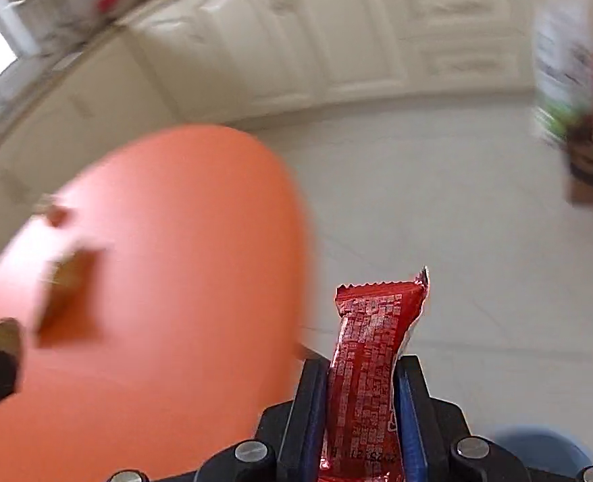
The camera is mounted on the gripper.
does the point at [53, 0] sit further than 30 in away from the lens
Yes.
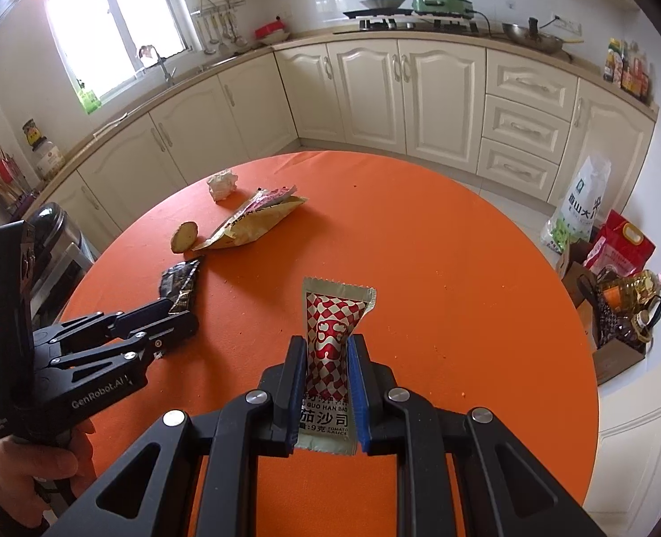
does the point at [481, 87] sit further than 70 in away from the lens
No.
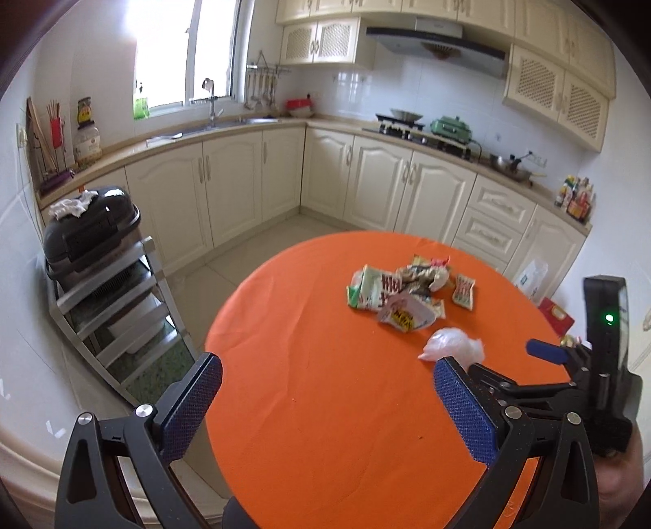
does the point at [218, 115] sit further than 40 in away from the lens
Yes.
